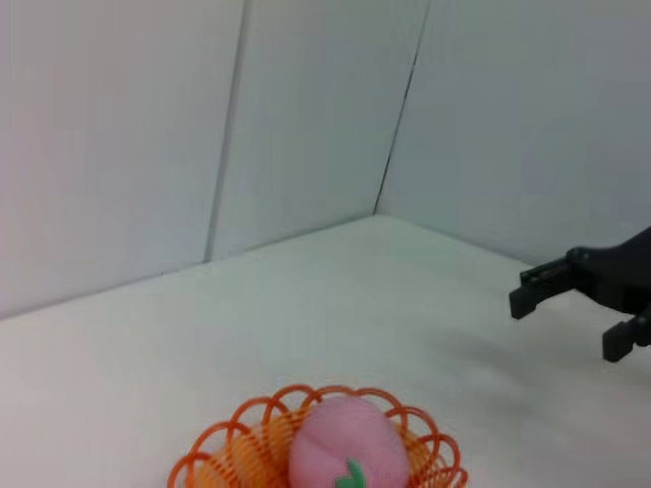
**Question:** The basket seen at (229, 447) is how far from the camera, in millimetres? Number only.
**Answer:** 341

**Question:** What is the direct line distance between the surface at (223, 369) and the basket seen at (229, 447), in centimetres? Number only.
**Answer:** 11.1

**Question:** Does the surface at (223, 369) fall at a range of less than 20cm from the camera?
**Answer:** Nope

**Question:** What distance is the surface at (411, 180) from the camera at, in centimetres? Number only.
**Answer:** 90.4

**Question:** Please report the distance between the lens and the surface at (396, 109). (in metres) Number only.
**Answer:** 0.867

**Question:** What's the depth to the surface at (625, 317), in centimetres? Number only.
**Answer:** 73.3

